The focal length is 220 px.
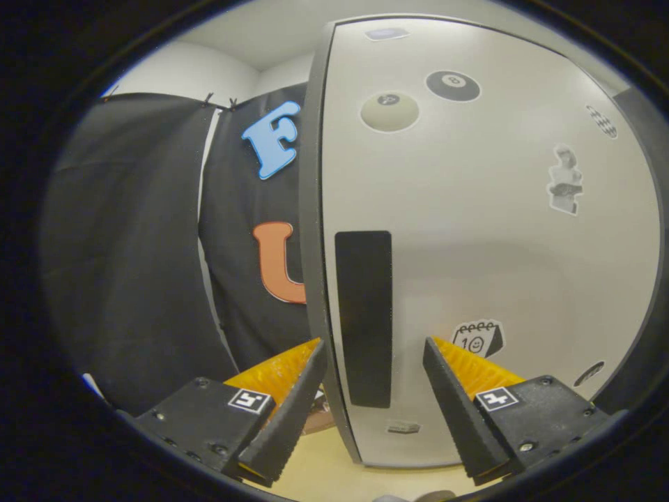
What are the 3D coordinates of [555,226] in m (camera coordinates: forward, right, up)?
(0.094, 0.146, 0.020)

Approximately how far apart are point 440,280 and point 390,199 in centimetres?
6.9

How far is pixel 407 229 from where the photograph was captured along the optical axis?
0.137 meters

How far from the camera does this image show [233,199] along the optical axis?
0.752 metres

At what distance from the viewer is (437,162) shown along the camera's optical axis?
0.127 meters

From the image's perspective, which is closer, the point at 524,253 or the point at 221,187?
the point at 524,253

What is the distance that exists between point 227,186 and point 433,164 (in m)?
0.825

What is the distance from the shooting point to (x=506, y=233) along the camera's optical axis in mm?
111

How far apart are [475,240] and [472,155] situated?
67 millimetres

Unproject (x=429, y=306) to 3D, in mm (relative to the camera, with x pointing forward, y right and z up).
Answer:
(133, 61, -42)

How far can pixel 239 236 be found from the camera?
29.74 inches

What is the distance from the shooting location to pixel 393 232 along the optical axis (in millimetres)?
140

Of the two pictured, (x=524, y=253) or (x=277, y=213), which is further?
(x=277, y=213)

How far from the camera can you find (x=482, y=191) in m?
0.116

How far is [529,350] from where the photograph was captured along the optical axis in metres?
0.102

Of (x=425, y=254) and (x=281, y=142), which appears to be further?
(x=281, y=142)

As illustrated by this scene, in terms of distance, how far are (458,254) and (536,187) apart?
0.082 m

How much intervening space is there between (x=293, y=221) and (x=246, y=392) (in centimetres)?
68.5

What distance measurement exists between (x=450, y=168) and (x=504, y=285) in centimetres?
9.6

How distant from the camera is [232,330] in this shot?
2.579ft

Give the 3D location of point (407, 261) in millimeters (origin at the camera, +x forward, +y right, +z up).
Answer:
(138, 46, -8)
